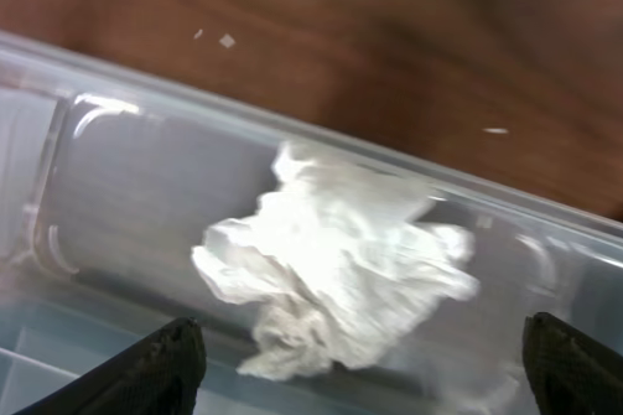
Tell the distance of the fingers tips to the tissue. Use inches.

4.2 in

